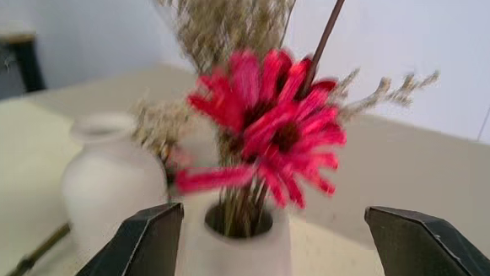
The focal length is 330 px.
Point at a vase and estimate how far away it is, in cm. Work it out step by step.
Pixel: (114, 180)
Opposite edges: (63, 195), (163, 170)
Size in pixels = √((163 - 63)² + (195 - 170)²) = 103 px
True size ≈ 7.6 cm
Depth = focal length × true size / size in pixels = 330 × 7.6 / 103 = 24.3 cm
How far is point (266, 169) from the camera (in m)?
0.100
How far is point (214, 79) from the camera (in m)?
0.108
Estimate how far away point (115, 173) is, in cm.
23.7
